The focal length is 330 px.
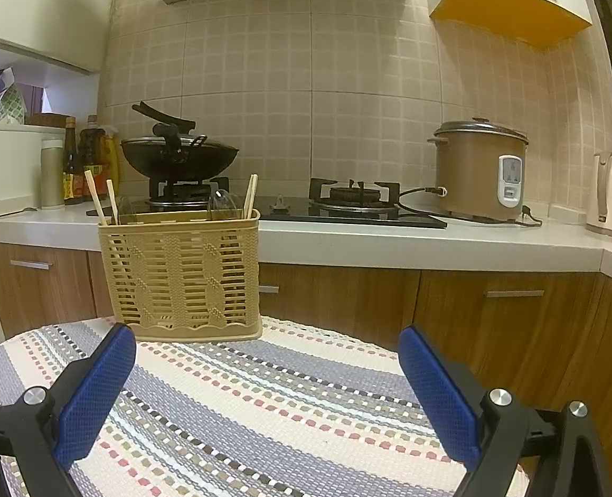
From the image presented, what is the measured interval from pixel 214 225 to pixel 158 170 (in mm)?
477

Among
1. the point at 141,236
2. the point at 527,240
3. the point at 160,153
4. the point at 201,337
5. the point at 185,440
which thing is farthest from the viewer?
the point at 160,153

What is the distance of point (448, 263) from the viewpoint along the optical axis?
0.485 meters

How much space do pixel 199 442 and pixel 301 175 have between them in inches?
36.42

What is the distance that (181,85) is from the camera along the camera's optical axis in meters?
0.977

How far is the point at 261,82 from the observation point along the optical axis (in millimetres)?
977

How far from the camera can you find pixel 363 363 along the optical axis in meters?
0.327

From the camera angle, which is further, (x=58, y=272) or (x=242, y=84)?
(x=242, y=84)

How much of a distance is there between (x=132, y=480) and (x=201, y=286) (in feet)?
0.728

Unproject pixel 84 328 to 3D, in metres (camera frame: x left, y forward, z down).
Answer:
(0.294, 0.352, 0.111)

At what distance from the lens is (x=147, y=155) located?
663mm

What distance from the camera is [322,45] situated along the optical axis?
3.092 feet

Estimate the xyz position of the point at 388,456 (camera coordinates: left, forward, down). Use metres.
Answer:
(-0.067, 0.205, 0.157)

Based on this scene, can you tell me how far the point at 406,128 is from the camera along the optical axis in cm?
100.2

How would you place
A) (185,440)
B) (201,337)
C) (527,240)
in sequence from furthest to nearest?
(527,240) > (201,337) > (185,440)

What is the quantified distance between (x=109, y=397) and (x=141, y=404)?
0.698 ft

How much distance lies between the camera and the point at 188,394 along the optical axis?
0.269 m

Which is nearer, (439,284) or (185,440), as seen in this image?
(185,440)

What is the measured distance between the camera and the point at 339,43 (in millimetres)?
938

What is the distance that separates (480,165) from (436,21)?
2.129 ft

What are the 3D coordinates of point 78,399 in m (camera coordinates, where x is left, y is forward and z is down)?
(0.057, 0.062, 0.040)

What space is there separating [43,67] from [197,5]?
61.0 centimetres

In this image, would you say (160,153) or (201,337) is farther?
(160,153)
